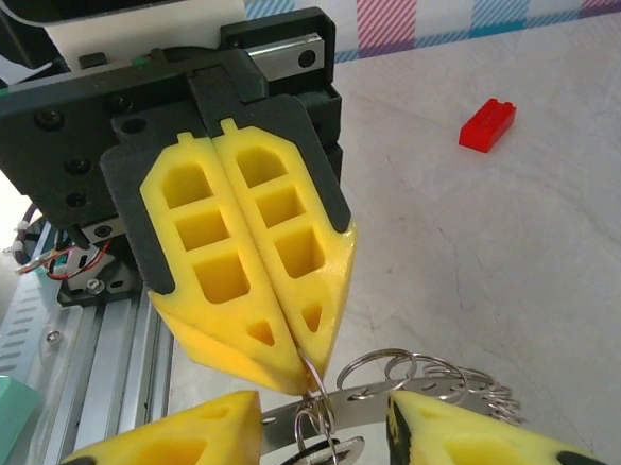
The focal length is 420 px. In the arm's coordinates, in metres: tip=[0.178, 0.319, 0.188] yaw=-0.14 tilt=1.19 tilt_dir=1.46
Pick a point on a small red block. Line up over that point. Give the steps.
Small red block: at (494, 119)
Spot straight below the gripper: (324, 413)
Error right in the image: about 0.166 m
Error up in the image: about 0.350 m
Image right, in the arm's axes = (cos(yaw), sin(yaw)) = (cos(-0.14), sin(-0.14)) = (0.990, -0.140)
Image up, in the arm's axes = (-sin(yaw), cos(yaw)) = (0.140, 0.990)
Move = error right * image right + error up * image up = 0.166 * (0.990, -0.140) + 0.350 * (0.140, 0.990) = (0.213, 0.323) m
Goal = tip + move = (0.178, 0.319) + (0.213, 0.323) = (0.391, 0.642) m
Length of the move = sqrt(0.213^2 + 0.323^2) = 0.387 m
Lined up already (within 0.02 m)? 0.387 >= 0.02, so no
